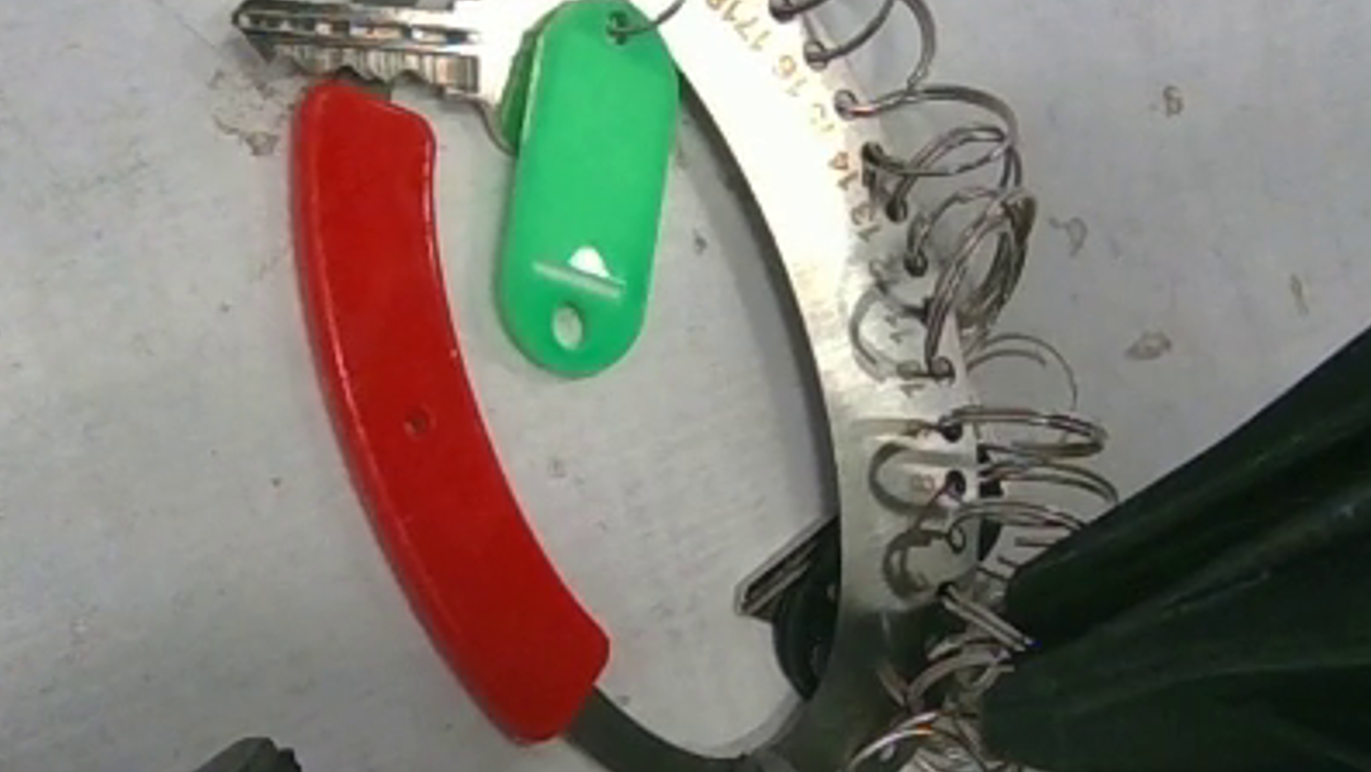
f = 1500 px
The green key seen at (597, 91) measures 0.020 meters across.
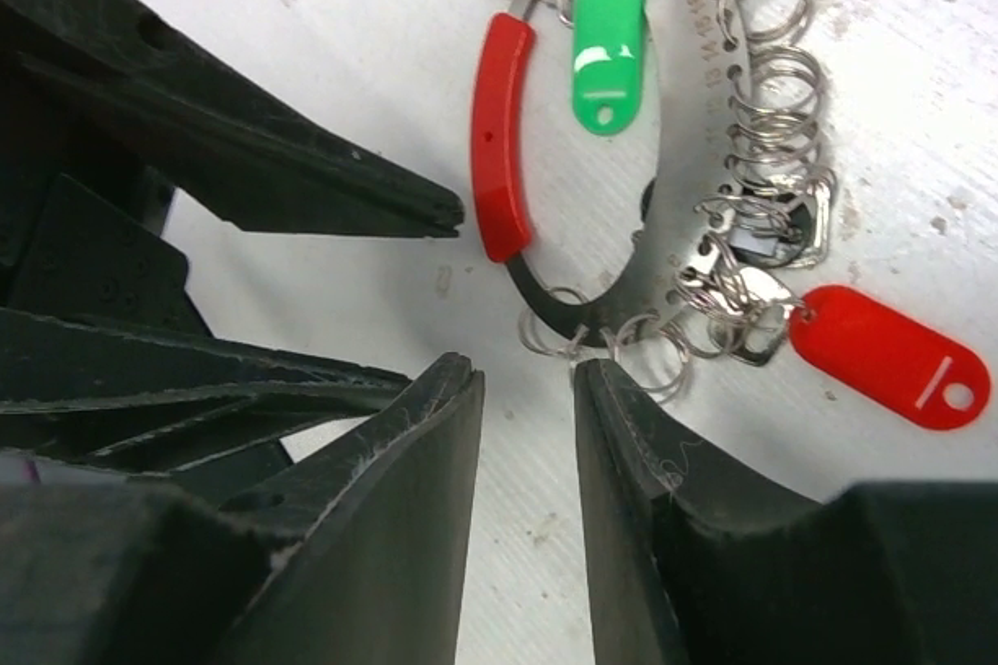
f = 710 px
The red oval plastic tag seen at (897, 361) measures 0.021 meters across.
